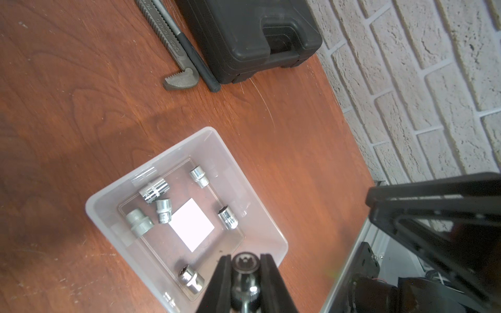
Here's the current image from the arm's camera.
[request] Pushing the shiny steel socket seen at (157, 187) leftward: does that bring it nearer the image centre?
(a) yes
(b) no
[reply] b
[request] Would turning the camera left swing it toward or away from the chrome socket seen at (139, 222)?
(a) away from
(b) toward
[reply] b
